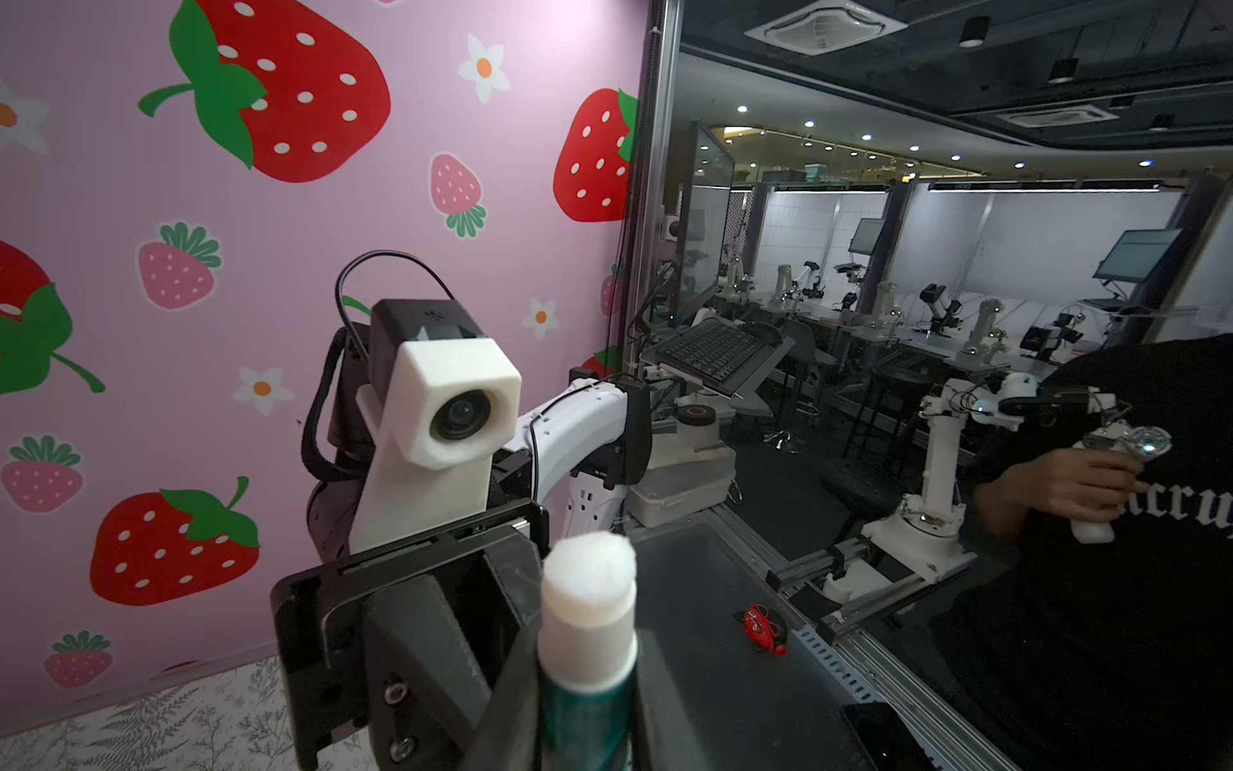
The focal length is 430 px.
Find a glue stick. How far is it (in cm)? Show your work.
Position in the image: (593, 646)
Endpoints: (537, 652), (636, 650)
Apparent size = sqrt((636 - 537)^2 + (652 - 650)^2) = 99 px
Actual size ≈ 1.5 cm
Distance = focal length * actual size / apparent size = 430 * 1.5 / 99 = 6.5 cm
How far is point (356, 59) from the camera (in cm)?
46.7
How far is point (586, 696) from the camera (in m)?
0.06
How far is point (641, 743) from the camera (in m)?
0.06
